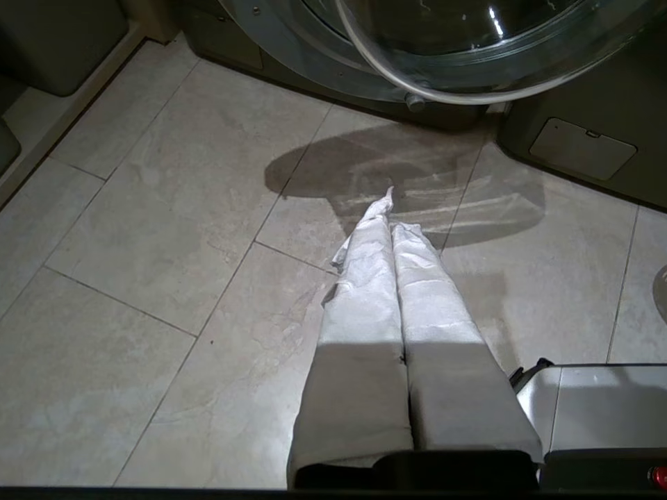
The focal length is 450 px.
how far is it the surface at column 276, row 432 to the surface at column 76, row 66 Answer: ~32.6 inches
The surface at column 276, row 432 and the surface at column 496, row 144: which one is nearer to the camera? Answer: the surface at column 276, row 432
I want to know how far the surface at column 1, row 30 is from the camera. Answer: ~31.8 inches
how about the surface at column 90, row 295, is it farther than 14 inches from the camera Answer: yes
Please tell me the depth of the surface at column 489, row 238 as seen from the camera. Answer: ~34.5 inches
